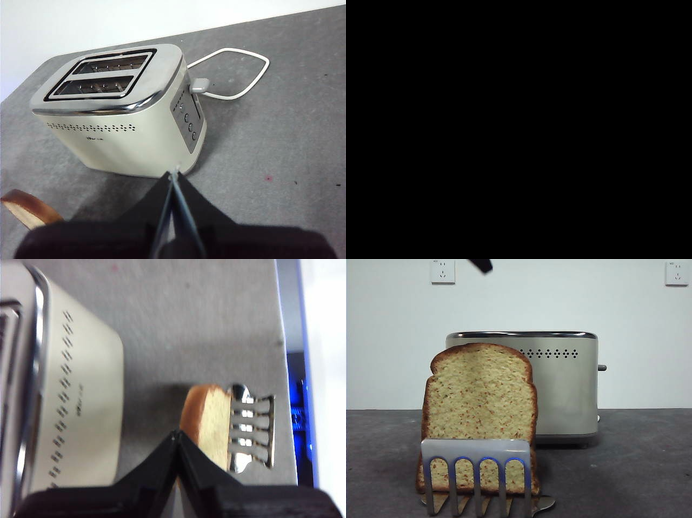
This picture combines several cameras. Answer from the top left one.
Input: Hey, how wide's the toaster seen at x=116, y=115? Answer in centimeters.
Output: about 27.9 cm
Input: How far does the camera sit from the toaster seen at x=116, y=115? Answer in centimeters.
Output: about 30.8 cm
